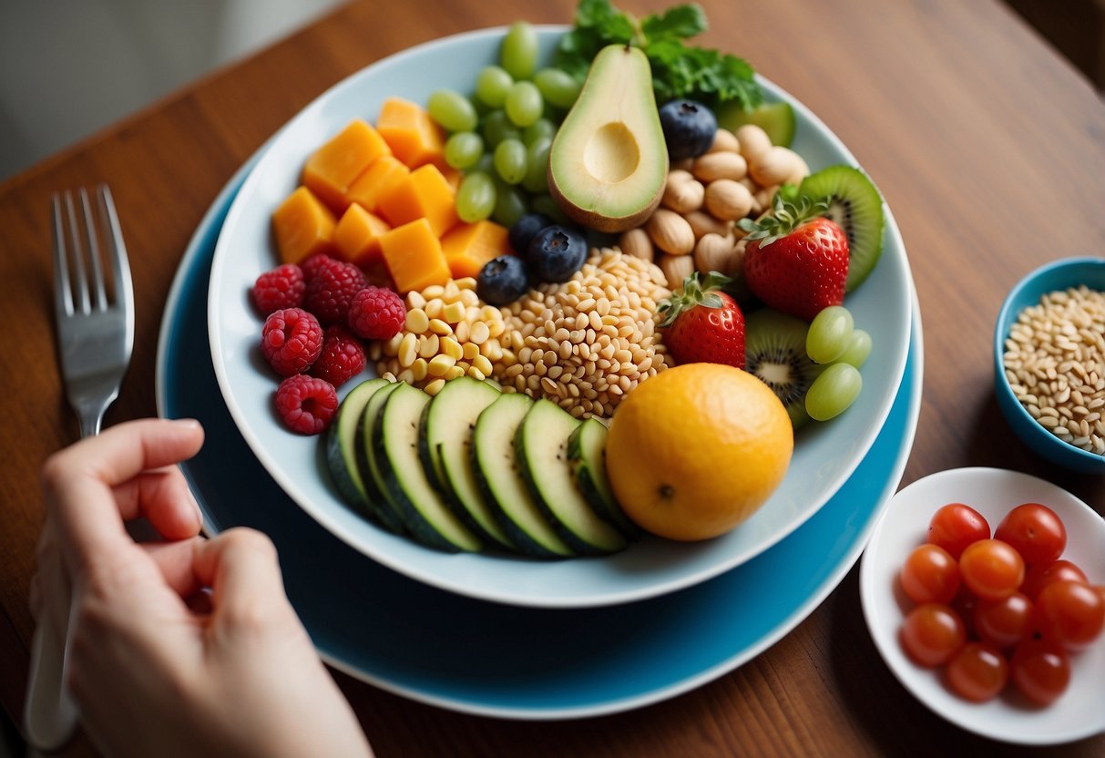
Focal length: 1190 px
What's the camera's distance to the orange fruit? 418 mm
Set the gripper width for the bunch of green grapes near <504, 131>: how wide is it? 55 mm
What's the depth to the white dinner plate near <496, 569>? 432 mm
